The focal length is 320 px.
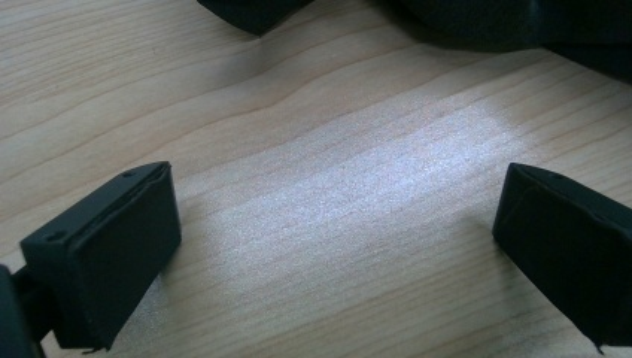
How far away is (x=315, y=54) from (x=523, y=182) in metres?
0.08

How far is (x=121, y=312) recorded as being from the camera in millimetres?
64

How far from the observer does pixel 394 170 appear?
105 mm

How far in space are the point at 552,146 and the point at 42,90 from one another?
0.18m

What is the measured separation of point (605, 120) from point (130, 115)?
16.8 cm

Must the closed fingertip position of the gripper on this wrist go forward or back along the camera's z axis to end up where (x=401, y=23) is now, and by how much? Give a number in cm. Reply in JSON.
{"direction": "forward", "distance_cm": 1.9}

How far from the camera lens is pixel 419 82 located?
11.9 centimetres

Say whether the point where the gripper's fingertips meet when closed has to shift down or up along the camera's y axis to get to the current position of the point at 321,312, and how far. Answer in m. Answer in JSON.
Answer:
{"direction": "down", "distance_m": 0.035}

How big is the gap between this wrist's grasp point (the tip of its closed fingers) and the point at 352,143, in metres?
0.01

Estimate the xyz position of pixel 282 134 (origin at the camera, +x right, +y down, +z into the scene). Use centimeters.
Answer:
(-1.1, -1.5, 11.0)

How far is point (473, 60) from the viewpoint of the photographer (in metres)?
0.12

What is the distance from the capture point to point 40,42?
125mm

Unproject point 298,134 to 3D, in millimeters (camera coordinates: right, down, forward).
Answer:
(-6, -15, 110)

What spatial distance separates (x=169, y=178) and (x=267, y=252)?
0.04 meters

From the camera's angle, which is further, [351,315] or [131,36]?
[131,36]

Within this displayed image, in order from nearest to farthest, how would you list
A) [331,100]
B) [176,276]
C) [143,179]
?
[143,179], [176,276], [331,100]

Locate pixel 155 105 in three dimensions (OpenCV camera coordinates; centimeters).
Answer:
(-5.7, -2.6, 11.4)

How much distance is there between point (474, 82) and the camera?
4.70 inches

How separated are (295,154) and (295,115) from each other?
0.60 inches

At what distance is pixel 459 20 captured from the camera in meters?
0.12

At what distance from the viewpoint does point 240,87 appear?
0.12m

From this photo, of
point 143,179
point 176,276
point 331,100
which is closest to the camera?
point 143,179

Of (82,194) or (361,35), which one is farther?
(361,35)

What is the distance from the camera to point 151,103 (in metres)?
0.11

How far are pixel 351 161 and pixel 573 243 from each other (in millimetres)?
61

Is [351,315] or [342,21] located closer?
[351,315]

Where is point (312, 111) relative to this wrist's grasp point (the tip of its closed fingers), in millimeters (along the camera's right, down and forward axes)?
(-11, -26, 2)
